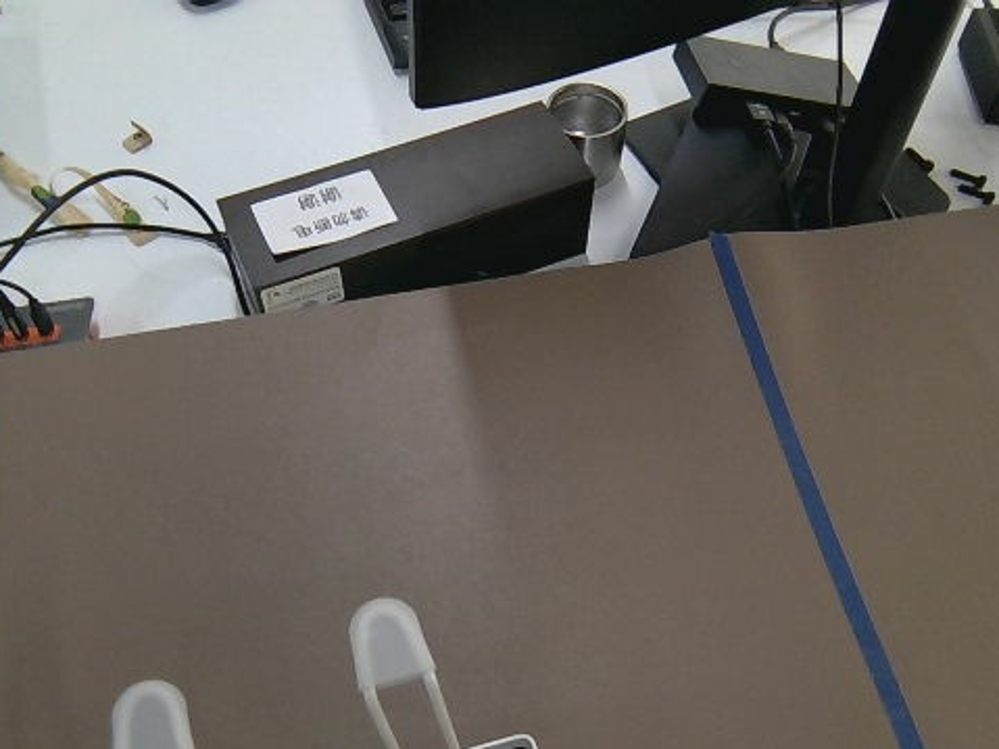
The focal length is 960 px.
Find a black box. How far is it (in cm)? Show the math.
Position in the image: (489, 197)
Edge pixels: (242, 275), (587, 170)
Apparent size = sqrt((587 - 242)^2 + (275 - 170)^2) = 361 px
Real size ≈ 22.5 cm
Depth = focal length * real size / apparent size = 960 * 22.5 / 361 = 59.8 cm
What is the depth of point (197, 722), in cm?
40.8
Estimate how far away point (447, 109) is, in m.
0.738
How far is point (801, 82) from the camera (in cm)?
68.0
